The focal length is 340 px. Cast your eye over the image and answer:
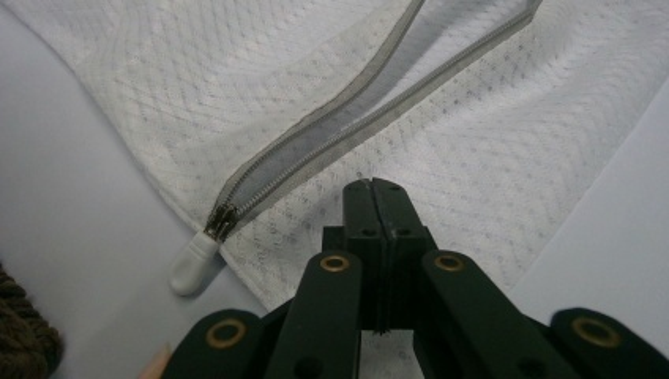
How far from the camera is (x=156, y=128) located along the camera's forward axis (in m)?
0.13

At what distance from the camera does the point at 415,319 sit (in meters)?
0.07

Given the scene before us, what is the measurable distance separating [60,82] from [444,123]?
16.7cm

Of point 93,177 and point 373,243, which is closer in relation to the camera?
point 373,243

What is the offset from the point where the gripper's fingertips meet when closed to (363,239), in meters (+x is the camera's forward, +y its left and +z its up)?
(-0.037, 0.003, -0.004)

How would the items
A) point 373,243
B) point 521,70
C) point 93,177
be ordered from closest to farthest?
point 373,243 < point 93,177 < point 521,70

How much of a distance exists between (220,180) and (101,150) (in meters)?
0.06

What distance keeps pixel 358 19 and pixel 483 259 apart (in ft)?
0.40

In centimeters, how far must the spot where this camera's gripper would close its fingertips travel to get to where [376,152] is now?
2.1

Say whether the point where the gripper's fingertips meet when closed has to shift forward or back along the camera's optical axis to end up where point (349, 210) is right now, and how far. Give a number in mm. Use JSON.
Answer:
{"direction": "back", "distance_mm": 26}

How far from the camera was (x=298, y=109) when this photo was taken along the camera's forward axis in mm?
137

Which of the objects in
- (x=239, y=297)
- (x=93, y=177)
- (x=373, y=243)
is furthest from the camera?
(x=93, y=177)

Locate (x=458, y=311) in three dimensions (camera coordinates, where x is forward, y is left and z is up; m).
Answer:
(0.055, -0.020, -0.020)

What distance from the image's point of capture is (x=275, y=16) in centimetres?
16.5

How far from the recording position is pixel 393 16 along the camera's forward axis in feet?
0.52

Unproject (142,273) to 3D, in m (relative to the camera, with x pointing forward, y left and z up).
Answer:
(0.109, 0.062, -0.027)

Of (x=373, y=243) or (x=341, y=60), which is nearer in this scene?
(x=373, y=243)

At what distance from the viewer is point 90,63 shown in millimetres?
150

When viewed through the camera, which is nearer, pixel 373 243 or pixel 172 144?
pixel 373 243

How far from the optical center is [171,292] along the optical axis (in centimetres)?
10.6

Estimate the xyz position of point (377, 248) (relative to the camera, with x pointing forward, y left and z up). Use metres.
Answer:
(0.076, -0.010, -0.013)

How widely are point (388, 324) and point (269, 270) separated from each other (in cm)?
3.5

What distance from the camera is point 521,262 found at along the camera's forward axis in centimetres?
11.4

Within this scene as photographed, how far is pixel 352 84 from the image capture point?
0.457 feet

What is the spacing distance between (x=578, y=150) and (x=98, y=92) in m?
0.19

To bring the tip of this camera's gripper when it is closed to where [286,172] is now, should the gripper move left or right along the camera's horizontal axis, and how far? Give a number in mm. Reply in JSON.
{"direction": "left", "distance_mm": 24}
